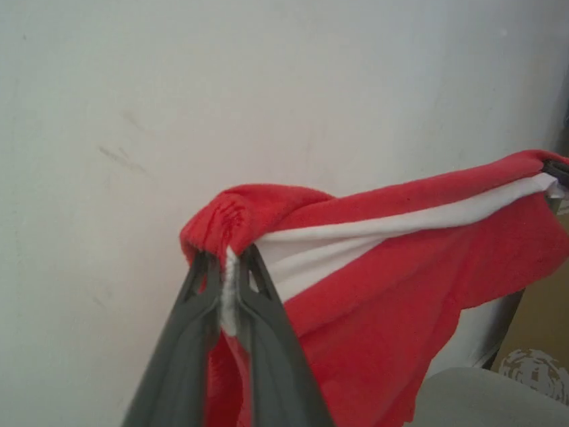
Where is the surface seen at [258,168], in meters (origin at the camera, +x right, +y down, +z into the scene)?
(-0.021, -0.035, 0.251)

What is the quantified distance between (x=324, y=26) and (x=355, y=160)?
13.3cm

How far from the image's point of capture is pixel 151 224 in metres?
0.20

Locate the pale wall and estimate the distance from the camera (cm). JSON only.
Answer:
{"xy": [13, 137], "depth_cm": 13.8}

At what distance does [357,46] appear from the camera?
293mm

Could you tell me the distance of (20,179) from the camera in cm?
14.5

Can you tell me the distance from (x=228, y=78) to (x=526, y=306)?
103.5cm

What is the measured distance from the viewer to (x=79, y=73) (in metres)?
0.15

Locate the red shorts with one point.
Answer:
(383,284)

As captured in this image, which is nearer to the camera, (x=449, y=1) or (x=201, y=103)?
(x=201, y=103)

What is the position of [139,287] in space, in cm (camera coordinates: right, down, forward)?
(-9.8, 5.1, 21.3)

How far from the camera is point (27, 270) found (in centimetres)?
16.1

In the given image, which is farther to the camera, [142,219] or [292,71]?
[292,71]

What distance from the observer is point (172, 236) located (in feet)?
0.71

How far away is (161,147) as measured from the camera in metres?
0.19

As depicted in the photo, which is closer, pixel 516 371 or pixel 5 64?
pixel 5 64

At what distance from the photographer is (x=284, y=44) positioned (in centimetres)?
23.5

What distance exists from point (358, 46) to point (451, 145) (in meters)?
0.27

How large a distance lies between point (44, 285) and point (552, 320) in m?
1.10
